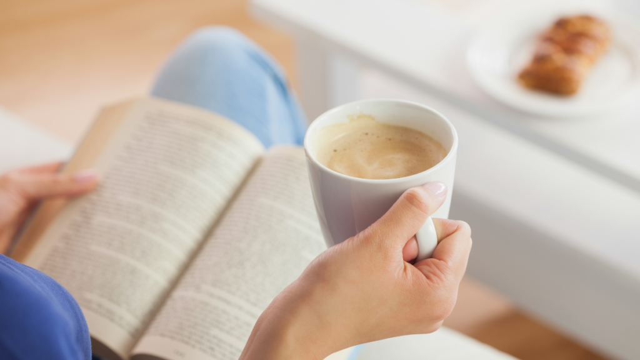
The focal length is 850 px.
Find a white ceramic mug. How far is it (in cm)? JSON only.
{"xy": [374, 194], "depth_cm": 48.2}
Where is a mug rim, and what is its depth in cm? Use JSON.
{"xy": [380, 180], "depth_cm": 47.5}
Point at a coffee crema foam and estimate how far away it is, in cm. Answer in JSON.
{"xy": [377, 149], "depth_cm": 52.7}
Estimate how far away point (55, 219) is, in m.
0.66
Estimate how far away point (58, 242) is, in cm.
64.0
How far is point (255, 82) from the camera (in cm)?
78.2
